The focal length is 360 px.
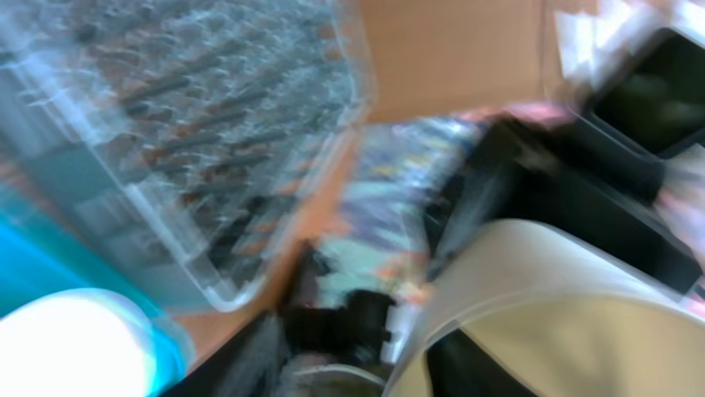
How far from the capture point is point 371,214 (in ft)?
3.476

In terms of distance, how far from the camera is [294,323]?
46.6 centimetres

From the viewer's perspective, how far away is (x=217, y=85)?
1.415 feet

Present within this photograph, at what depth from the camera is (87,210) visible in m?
0.238

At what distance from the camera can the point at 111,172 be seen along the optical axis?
0.214 m

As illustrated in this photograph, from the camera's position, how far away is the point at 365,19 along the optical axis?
78.5cm

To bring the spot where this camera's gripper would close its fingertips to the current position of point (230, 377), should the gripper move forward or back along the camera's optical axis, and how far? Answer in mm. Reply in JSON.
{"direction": "back", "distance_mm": 36}

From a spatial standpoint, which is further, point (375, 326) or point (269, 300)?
point (269, 300)

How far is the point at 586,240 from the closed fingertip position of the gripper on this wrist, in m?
0.122

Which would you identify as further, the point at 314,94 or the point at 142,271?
the point at 314,94

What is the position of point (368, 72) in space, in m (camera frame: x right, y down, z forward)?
(0.035, -0.305, 0.856)

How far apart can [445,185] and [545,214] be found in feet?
0.152

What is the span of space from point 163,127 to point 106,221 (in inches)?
5.95

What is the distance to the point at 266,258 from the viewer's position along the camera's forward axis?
1.136 ft

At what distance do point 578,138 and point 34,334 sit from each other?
0.313 metres

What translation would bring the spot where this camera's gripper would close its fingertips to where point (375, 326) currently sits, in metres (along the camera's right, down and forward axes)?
(0.026, 0.117, 0.327)

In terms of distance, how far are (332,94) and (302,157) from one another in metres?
0.208

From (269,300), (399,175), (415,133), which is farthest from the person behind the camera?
(399,175)

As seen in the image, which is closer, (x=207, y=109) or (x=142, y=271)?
(x=142, y=271)

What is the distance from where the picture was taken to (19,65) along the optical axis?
0.190 m

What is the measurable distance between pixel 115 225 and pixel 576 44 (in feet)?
2.887

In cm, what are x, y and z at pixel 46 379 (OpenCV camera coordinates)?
(-19.1, 11.2, 22.1)

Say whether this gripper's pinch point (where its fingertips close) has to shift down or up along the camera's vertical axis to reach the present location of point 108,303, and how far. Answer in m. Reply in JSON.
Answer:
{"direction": "down", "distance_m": 0.044}

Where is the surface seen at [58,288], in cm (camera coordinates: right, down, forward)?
(-21.6, 6.5, 25.9)

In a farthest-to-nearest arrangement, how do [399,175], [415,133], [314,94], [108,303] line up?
[399,175] → [415,133] → [314,94] → [108,303]

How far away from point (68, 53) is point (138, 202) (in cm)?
15.3

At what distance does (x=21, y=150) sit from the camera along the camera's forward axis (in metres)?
0.217
